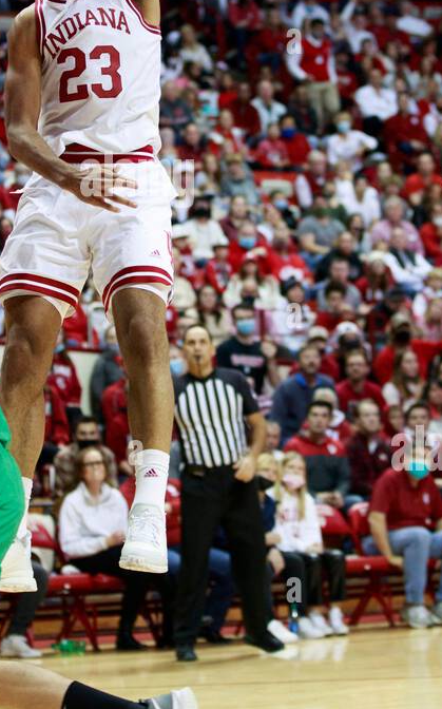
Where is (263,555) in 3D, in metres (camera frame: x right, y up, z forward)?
(0.29, -1.41, 12.55)

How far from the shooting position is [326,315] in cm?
1704

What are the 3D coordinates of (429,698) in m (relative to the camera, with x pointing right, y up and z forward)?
(1.16, -1.91, 10.06)

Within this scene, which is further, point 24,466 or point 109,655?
point 109,655

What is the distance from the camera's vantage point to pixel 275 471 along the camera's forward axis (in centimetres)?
1414

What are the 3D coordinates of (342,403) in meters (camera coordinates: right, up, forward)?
(1.07, -0.43, 15.68)

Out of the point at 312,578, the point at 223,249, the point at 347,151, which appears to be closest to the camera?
the point at 312,578

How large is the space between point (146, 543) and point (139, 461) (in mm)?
329

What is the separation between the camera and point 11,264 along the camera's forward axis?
6386 millimetres

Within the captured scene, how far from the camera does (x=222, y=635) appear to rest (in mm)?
13734

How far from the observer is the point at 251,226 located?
57.4 ft

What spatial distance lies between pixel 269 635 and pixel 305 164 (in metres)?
7.99

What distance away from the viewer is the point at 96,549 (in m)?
13.0

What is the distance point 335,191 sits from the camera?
62.6ft

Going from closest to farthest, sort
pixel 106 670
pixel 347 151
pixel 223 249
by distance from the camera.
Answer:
pixel 106 670 → pixel 223 249 → pixel 347 151

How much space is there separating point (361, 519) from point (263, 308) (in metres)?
2.56

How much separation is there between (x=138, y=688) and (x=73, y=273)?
15.3 ft

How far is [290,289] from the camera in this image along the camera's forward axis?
16767mm

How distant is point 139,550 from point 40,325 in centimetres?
92

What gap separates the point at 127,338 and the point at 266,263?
35.6 ft

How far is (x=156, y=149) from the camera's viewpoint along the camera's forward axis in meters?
6.51

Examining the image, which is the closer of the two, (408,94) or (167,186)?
(167,186)

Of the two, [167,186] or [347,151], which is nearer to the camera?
[167,186]
